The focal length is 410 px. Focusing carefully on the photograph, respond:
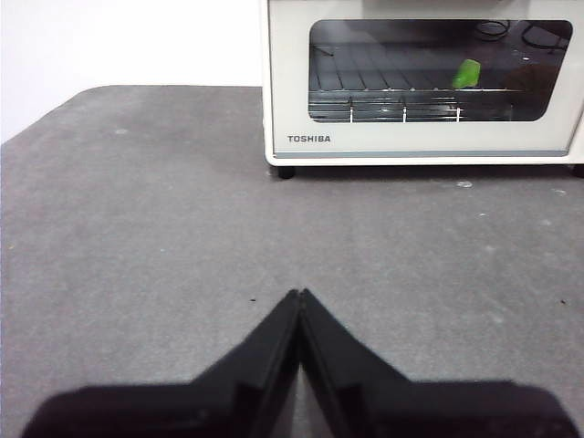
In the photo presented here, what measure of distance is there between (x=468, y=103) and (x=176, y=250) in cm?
29.4

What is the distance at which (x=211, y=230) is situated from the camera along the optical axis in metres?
0.364

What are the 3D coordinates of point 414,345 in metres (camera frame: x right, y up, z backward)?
(0.073, -0.079, -0.262)

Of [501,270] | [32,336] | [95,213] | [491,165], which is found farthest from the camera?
[491,165]

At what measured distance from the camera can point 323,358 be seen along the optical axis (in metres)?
0.087

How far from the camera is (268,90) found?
1.218ft

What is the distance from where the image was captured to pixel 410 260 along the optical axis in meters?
0.330

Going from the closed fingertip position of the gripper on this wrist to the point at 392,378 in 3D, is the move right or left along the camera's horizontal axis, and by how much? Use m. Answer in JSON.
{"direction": "right", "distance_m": 0.018}

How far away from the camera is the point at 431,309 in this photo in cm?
28.7

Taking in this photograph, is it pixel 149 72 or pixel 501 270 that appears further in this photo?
pixel 149 72

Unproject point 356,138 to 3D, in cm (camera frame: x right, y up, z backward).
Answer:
(5.5, 7.9, -40.1)

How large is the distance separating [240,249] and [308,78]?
0.163 m

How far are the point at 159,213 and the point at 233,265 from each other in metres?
0.109

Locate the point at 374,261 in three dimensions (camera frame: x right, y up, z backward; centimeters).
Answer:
(6.0, -3.3, -32.9)

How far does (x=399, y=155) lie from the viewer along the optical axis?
41.0 centimetres

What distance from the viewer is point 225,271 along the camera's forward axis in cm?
32.0

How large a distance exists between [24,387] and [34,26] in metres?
0.668

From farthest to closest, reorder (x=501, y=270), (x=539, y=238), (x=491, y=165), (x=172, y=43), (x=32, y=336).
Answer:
(x=172, y=43) → (x=491, y=165) → (x=539, y=238) → (x=501, y=270) → (x=32, y=336)

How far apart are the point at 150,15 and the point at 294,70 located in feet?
1.458

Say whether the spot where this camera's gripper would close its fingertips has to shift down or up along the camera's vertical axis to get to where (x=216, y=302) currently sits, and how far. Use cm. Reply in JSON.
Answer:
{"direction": "down", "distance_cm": 3.2}

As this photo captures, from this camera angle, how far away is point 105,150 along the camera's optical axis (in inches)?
19.80

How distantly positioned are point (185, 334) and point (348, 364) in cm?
20.8

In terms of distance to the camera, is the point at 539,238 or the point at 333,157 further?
the point at 333,157

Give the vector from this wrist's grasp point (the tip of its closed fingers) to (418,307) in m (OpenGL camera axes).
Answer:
(0.083, -0.034, -0.155)

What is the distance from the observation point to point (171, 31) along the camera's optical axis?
0.692 m

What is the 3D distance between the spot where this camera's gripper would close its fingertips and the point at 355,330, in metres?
0.151

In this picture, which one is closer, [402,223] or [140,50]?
[402,223]
